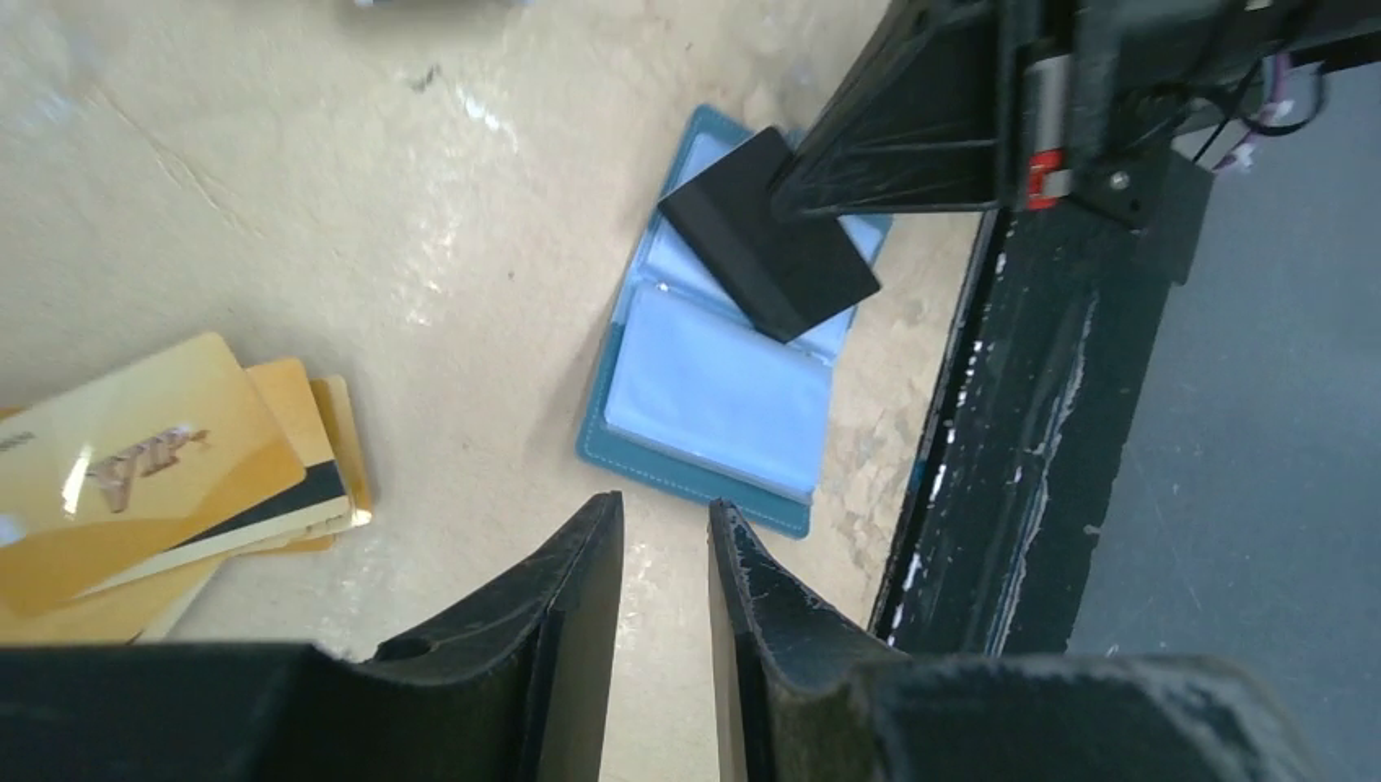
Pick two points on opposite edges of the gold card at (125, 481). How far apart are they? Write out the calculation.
Real size ≈ 5.4 cm
Opposite edges: (78, 388), (160, 551)
Size in the image = √((160 − 78)² + (551 − 388)²) = 182 px
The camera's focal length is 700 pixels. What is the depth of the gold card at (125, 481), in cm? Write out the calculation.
Distance from the camera = focal length × real size ÷ size in the image = 700 × 5.4 ÷ 182 = 20.8 cm
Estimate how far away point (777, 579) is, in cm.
9.8
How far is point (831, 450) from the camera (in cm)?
32.6
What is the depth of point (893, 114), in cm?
22.9
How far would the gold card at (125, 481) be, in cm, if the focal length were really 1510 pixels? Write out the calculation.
Distance from the camera = focal length × real size ÷ size in the image = 1510 × 5.4 ÷ 182 = 44.8 cm
